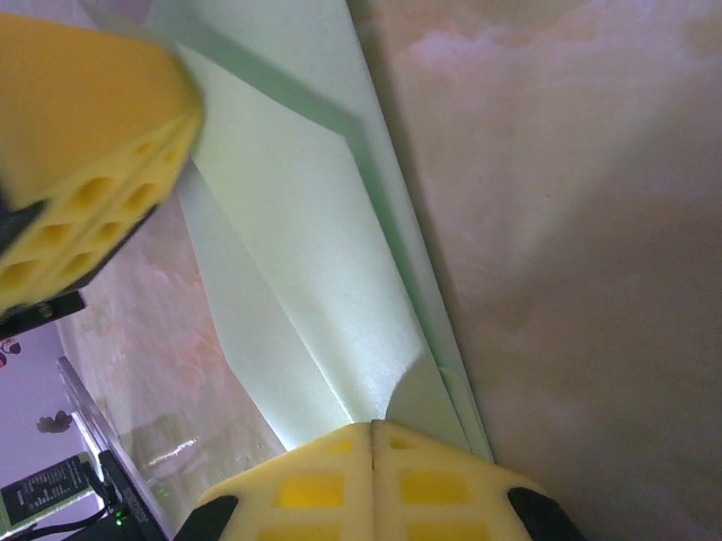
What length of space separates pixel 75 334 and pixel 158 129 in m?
0.401

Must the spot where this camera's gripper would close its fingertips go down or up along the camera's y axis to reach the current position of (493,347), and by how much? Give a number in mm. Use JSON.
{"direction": "up", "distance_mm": 25}

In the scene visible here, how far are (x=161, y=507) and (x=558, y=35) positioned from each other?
0.356 meters

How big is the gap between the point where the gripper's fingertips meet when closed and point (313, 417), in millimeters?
25

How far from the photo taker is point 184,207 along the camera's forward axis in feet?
0.465

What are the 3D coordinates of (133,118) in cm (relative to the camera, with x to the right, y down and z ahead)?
(-4.4, -2.9, 8.4)

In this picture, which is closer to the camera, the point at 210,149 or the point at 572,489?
the point at 572,489

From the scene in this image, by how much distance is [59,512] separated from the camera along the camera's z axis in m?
0.482

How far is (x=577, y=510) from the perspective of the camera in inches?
2.53

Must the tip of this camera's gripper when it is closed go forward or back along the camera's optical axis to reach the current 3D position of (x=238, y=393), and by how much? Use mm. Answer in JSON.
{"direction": "forward", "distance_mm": 54}

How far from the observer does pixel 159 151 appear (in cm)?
9.4

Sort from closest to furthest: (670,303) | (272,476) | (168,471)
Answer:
(670,303), (272,476), (168,471)

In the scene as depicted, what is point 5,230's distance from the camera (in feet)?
0.239

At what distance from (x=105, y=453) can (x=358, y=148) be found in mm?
464

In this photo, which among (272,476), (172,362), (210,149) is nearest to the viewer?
(272,476)

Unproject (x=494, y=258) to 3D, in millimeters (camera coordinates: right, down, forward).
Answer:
(19, -2, 64)

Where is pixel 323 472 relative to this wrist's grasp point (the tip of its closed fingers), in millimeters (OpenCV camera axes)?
(-8, -4, -22)

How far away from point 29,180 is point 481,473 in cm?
8.7

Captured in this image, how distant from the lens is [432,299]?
0.244 feet

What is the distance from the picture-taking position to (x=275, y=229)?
0.337 feet

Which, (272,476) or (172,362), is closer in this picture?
(272,476)

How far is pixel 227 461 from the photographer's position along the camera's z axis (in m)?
0.174

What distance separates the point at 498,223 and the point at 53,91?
0.255 ft

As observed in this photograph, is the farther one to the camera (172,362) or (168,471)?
(168,471)

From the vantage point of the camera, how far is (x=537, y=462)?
0.067 metres

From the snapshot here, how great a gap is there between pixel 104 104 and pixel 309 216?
43 mm

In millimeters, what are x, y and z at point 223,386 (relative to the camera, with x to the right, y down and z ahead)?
(-50, 41, 156)
